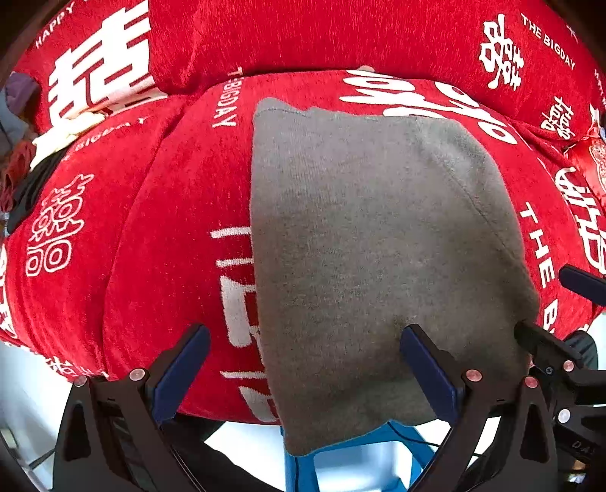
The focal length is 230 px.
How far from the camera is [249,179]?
0.202 metres

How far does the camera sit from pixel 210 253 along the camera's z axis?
0.178 m

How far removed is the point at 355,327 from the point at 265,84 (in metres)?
0.395

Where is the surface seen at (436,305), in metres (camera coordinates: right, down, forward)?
(0.076, 0.027, 0.117)

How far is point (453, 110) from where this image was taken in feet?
0.939

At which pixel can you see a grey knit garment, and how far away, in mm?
(363, 242), 128 mm

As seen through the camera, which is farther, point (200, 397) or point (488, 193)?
point (200, 397)

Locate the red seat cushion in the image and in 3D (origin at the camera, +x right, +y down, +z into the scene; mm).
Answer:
(170, 226), at (-124, -29, 191)

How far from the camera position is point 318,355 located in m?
0.114

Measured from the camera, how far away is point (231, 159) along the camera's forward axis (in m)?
0.216

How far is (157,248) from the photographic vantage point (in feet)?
0.610

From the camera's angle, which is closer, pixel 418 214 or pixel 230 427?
pixel 418 214

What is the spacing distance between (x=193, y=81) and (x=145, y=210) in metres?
0.335

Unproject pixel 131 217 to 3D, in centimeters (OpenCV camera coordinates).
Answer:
(-19.8, -4.7, 21.2)

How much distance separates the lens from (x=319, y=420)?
11.0cm

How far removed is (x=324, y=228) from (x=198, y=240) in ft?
0.366

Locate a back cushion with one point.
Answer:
(341, 34)

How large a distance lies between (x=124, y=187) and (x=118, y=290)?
149mm

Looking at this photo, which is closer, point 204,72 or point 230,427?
point 204,72

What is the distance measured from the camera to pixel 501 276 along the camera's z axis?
11.5 centimetres
